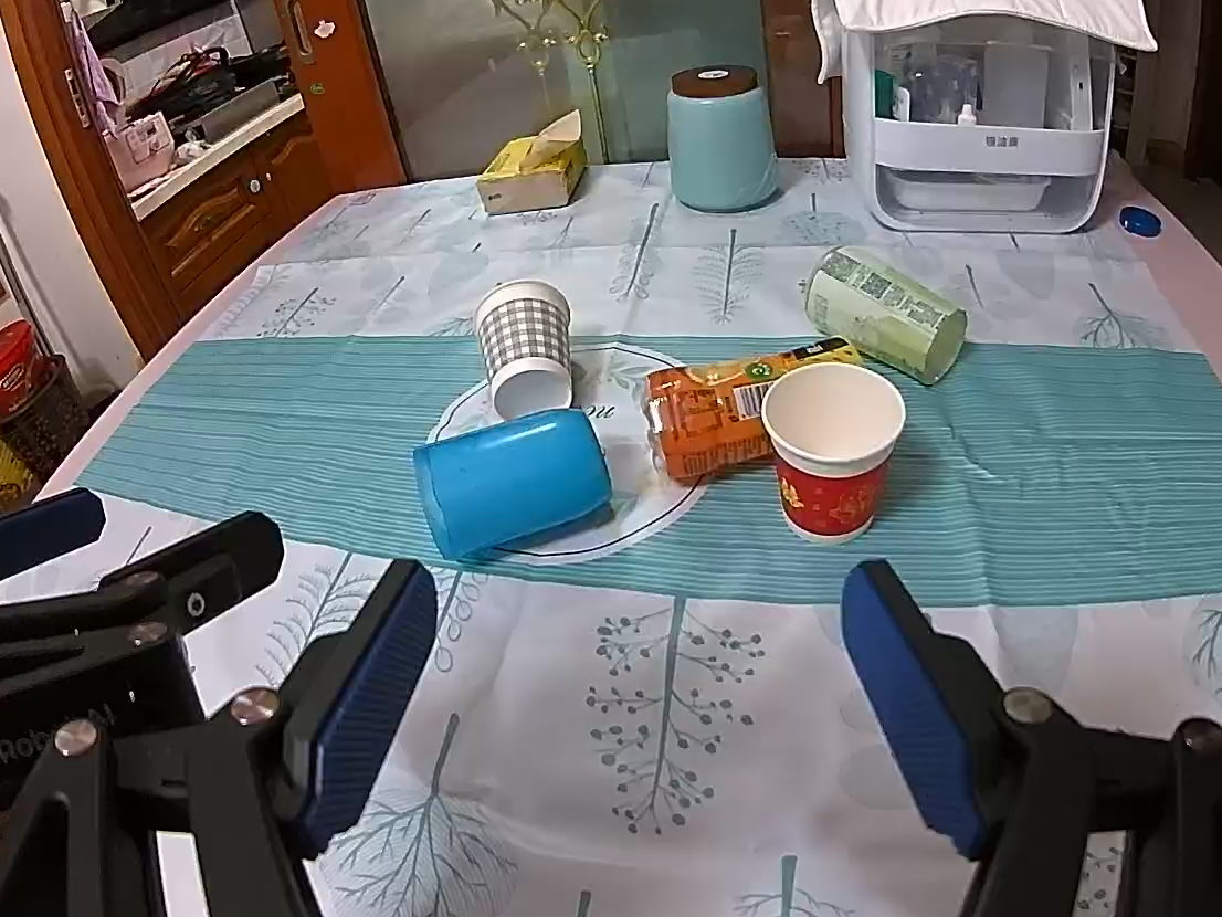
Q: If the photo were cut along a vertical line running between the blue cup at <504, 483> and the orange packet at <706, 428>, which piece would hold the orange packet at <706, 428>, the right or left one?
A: right
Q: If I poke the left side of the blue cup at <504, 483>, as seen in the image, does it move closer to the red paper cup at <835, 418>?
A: yes
